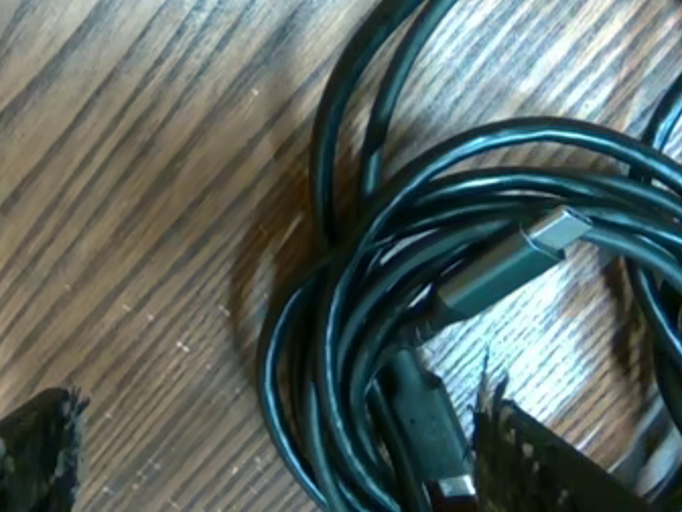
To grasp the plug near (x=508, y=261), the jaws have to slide right.
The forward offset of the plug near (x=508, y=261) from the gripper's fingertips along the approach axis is 1 inch.
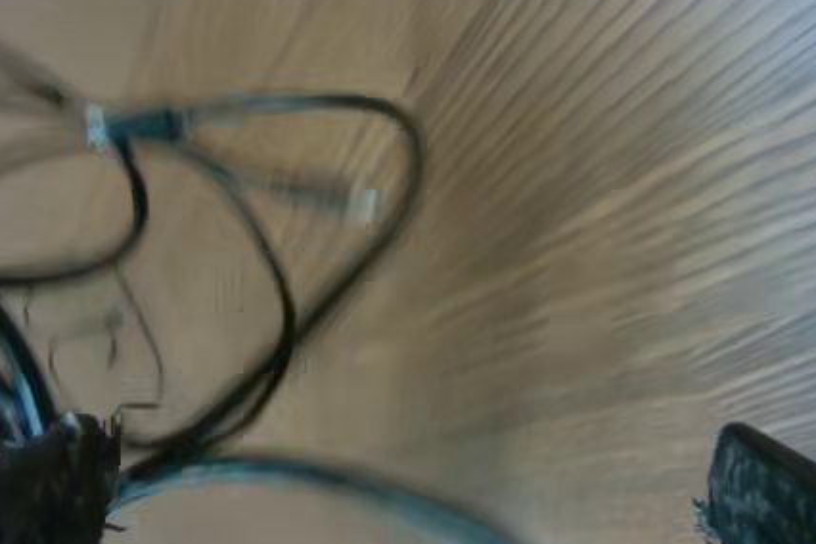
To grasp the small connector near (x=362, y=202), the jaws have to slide left.
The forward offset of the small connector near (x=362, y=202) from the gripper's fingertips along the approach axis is 12 inches.
